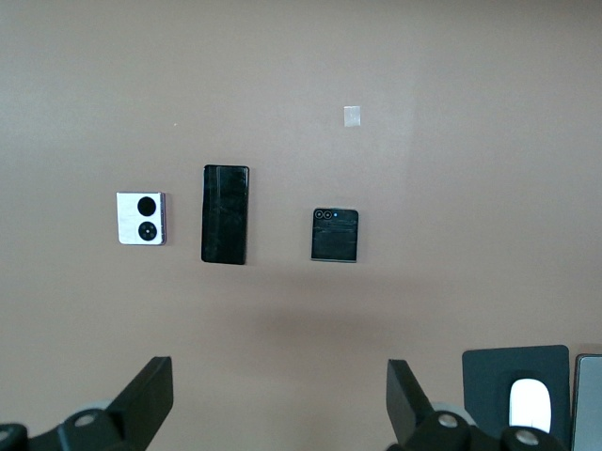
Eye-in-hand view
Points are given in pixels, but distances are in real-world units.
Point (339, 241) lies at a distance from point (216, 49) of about 35cm.
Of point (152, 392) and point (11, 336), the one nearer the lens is point (152, 392).
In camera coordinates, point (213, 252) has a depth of 59cm.
